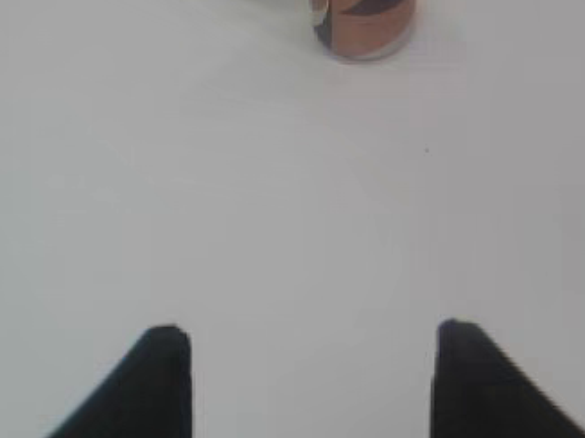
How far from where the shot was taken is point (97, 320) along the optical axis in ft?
1.317

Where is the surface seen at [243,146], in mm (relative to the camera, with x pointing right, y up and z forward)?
(-25, 38, 454)

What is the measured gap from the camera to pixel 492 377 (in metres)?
0.102

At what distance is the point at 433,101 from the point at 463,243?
89 millimetres

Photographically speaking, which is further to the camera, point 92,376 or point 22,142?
point 22,142

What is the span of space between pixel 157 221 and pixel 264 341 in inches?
3.32

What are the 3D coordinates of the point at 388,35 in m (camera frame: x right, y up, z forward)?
(0.051, 0.098, 0.465)

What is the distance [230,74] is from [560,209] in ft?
0.619

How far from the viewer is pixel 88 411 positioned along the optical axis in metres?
0.095

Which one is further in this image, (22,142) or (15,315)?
(22,142)

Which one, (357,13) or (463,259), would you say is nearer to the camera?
(463,259)

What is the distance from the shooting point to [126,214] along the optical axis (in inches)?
17.05

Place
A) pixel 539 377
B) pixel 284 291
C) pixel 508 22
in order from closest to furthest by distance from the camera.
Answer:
pixel 539 377, pixel 284 291, pixel 508 22

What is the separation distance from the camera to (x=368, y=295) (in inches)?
15.77

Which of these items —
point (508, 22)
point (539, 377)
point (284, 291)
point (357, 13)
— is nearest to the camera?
point (539, 377)

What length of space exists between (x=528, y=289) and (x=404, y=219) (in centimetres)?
6.5

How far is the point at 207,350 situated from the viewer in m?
0.390

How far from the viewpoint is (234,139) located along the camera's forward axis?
0.456m

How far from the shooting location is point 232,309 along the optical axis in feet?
1.314

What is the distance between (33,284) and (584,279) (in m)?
0.251

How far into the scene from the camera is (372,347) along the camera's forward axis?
0.387m

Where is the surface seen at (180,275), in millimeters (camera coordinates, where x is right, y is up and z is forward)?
(-52, -26, 412)

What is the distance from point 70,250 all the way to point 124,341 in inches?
2.28
